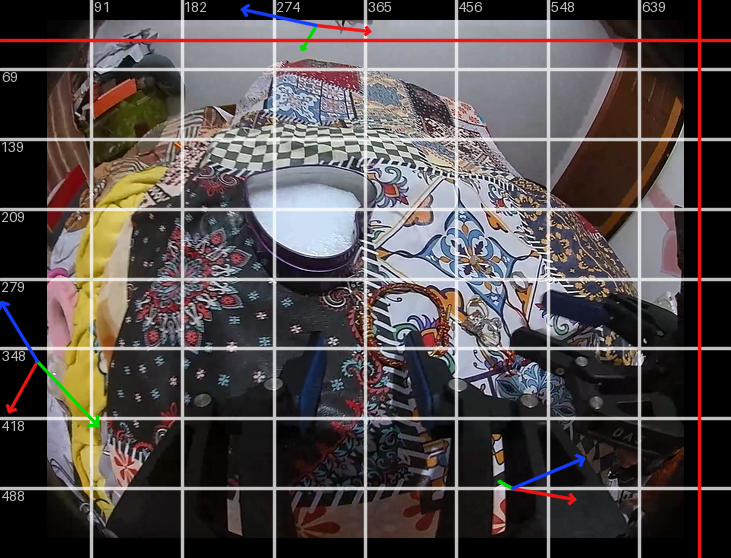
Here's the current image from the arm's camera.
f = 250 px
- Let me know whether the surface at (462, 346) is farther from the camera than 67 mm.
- Yes.
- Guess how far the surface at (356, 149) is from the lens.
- 229 mm.
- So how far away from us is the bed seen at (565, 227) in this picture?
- 226 mm.
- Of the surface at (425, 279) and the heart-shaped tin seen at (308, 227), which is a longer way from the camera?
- The surface at (425, 279).
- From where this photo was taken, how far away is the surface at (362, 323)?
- 145 mm.
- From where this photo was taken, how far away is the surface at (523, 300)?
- 192 mm.
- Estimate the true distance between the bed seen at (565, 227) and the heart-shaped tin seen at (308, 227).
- 295 mm.
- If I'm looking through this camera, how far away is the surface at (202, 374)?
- 105 mm.
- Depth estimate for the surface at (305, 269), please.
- 135 mm.
